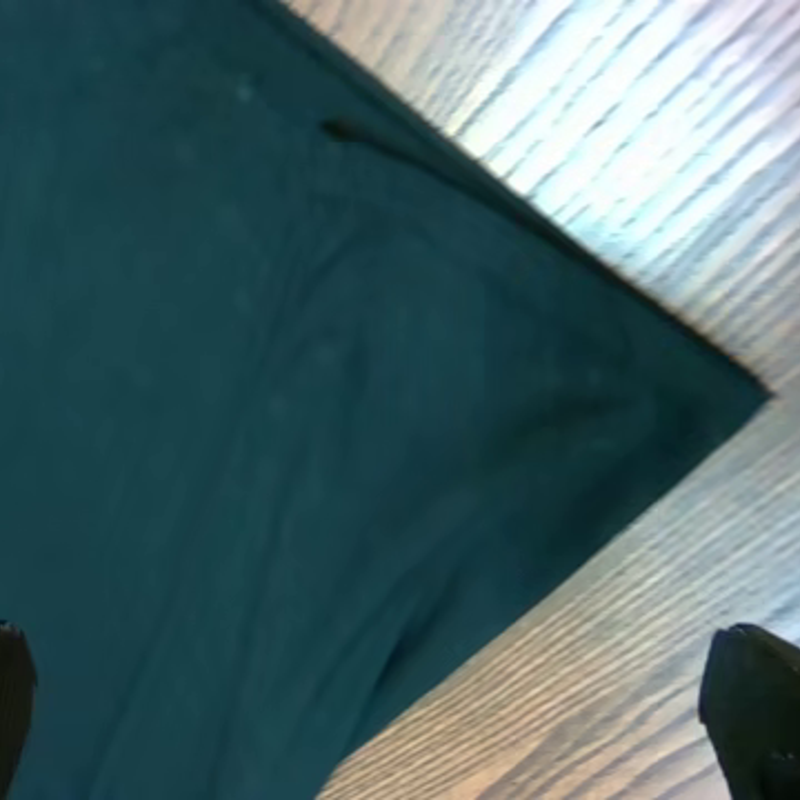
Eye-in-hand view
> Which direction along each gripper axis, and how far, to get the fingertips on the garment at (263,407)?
1.6 in to the left; 1.7 in down; 6.7 in forward
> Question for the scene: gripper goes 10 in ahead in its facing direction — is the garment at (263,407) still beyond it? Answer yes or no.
no
